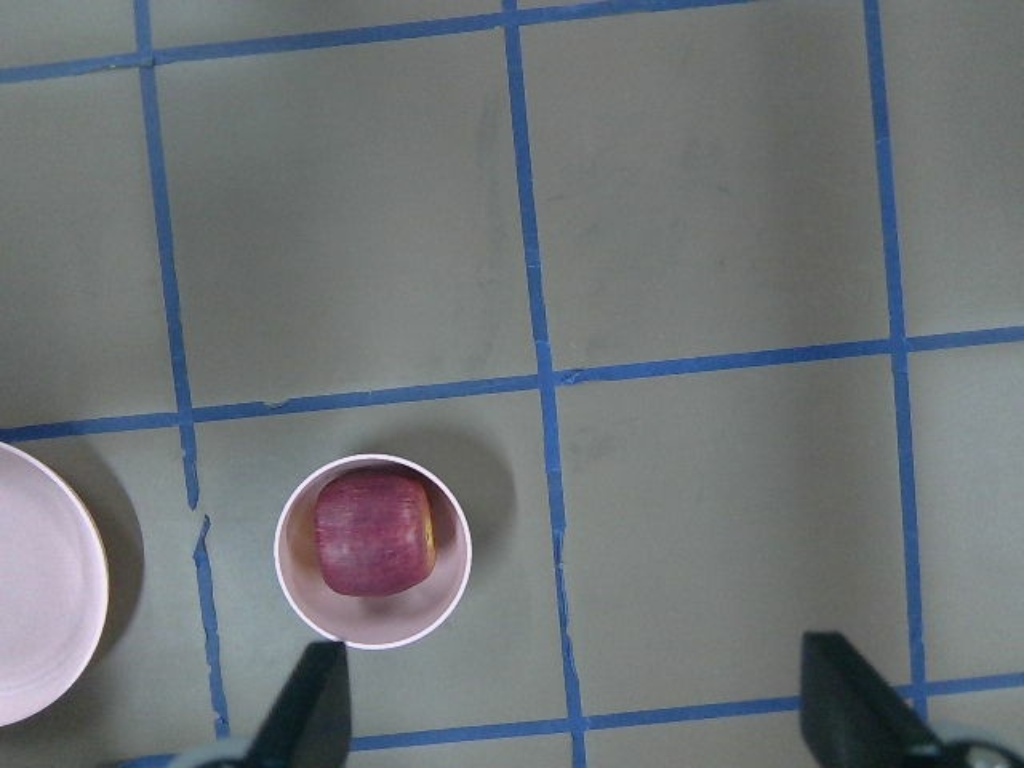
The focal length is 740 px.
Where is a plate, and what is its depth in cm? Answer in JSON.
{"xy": [55, 580], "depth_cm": 50.3}
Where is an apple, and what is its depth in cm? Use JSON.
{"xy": [375, 532], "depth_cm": 44.9}
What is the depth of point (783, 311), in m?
0.492
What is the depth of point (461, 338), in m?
0.495
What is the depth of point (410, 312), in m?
0.494
